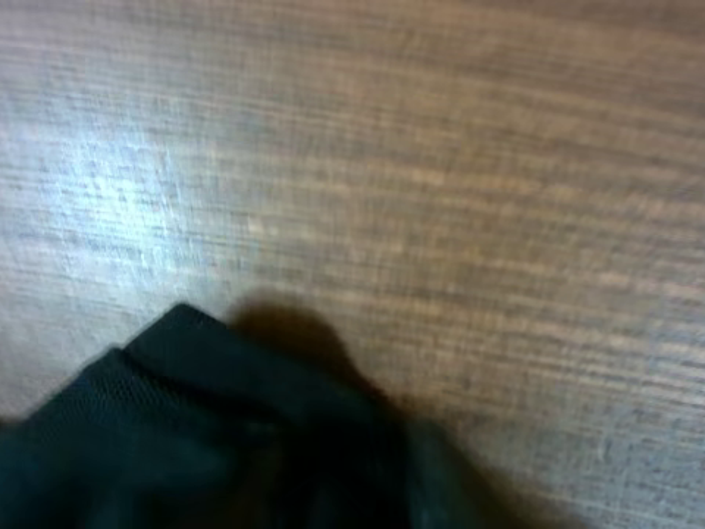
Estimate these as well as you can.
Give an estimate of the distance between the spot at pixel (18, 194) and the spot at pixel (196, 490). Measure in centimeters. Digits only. 8.2
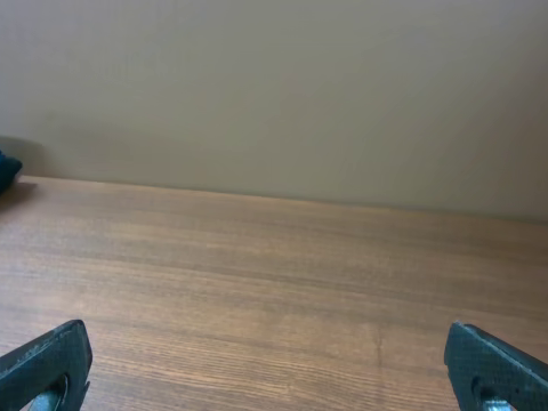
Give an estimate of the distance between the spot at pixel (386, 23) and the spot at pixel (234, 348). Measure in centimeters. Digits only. 45.7
